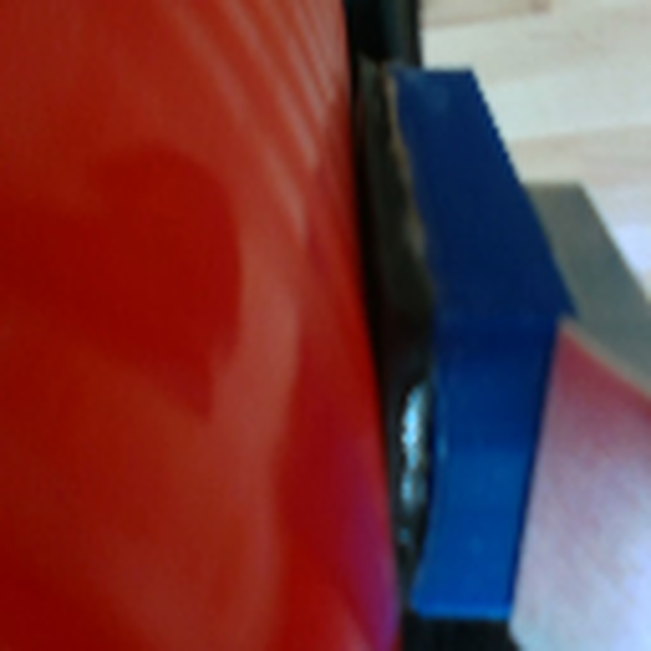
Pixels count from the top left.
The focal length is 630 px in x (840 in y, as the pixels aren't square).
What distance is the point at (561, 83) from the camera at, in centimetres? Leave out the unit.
44.5
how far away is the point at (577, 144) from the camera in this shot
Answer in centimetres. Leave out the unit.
46.9
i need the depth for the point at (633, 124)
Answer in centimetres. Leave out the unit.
45.5
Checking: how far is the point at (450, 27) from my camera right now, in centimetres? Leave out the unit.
43.2
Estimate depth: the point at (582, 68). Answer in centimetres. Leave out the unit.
43.7
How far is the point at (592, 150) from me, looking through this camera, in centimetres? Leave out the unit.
47.0
